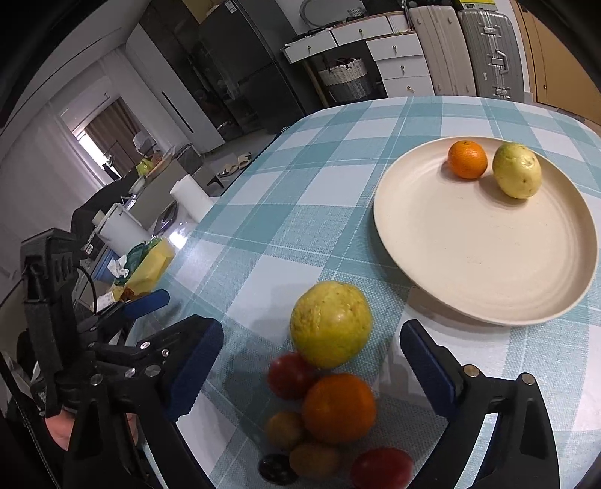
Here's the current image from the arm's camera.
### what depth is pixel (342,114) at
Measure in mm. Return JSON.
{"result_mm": 407}

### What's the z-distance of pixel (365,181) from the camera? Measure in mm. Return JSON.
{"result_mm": 238}

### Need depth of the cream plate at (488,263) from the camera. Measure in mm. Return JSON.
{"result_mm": 126}

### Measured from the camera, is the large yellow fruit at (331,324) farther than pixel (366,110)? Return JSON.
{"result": false}

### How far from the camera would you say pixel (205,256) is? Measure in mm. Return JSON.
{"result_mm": 289}

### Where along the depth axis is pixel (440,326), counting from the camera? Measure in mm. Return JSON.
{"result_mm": 124}

